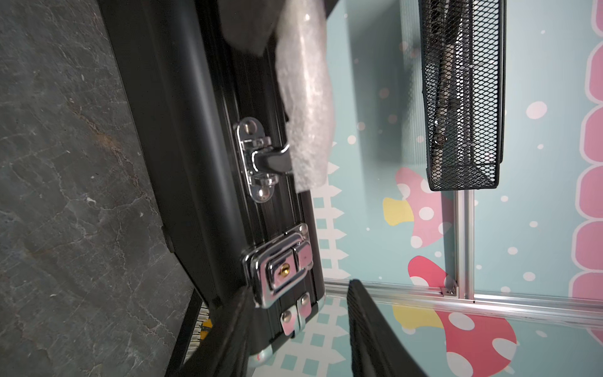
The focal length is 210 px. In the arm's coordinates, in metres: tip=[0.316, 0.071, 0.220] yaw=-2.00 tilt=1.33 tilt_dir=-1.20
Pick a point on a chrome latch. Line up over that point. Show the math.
Chrome latch: pixel (277, 264)
Spot straight below the gripper: (42, 279)
Gap right in the image: about -0.015 m (measured in the arm's xy plane; from this camera angle, the point appears right of the landing spot)
Gap up in the image: about 0.015 m
Image right, in the arm's axes = (cos(yaw), sin(yaw)) = (cos(-2.00), sin(-2.00)) = (-0.416, -0.909)
Image up, in the arm's axes = (-sin(yaw), cos(yaw)) = (0.909, -0.416)
Move = gap right * image right + gap up * image up = -0.015 * (-0.416, -0.909) + 0.015 * (0.909, -0.416) = (0.020, 0.007) m
New position = tip + move = (0.316, 0.071) + (0.020, 0.007) = (0.336, 0.078) m
Distance to move = sqrt(0.020^2 + 0.007^2) = 0.021 m
Lined up to begin with (within 0.02 m)? 0.021 >= 0.02, so no
